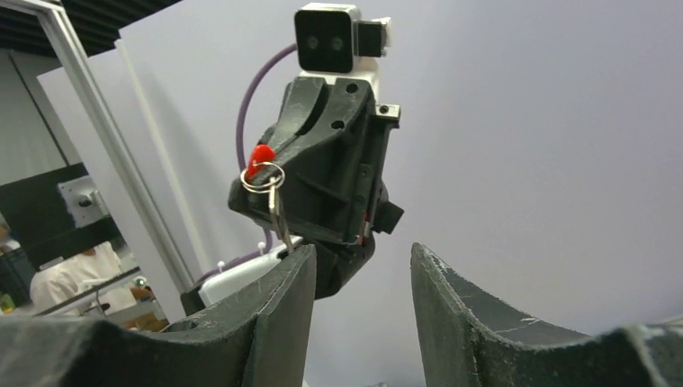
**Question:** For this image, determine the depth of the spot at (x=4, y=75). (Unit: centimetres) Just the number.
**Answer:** 313.0

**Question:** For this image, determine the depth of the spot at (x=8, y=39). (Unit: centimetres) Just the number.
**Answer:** 306.1

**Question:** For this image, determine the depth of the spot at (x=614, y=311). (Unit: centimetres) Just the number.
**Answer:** 77.1

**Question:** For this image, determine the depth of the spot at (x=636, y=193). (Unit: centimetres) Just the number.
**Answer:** 72.1

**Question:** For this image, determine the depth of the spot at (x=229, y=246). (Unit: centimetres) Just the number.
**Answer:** 87.7

